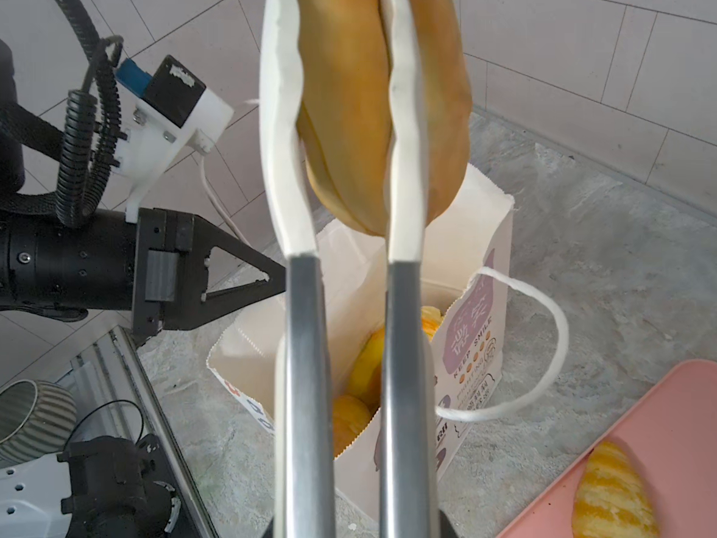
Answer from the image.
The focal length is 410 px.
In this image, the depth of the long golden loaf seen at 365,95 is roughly 4 inches.
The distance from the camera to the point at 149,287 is 9 inches.
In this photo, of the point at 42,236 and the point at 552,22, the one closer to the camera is the point at 42,236.
